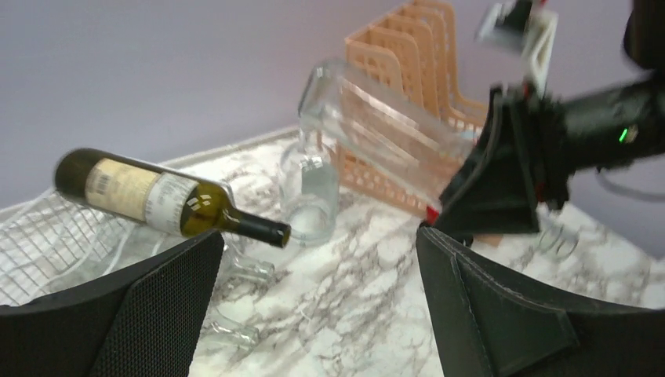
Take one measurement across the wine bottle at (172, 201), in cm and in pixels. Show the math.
Actual size ≈ 29.8 cm
Edges: (57, 167), (289, 237)
Size in pixels = √((289 − 57)² + (237 − 167)²) = 242 px
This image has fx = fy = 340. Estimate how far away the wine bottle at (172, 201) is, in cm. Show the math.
Distance from the camera = focal length × actual size ÷ size in pixels = 340 × 29.8 ÷ 242 = 41.9 cm
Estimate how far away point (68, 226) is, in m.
0.557
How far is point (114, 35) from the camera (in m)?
0.520
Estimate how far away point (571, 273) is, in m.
0.552
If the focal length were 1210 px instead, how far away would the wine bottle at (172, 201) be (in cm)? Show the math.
Distance from the camera = focal length × actual size ÷ size in pixels = 1210 × 29.8 ÷ 242 = 149.0 cm
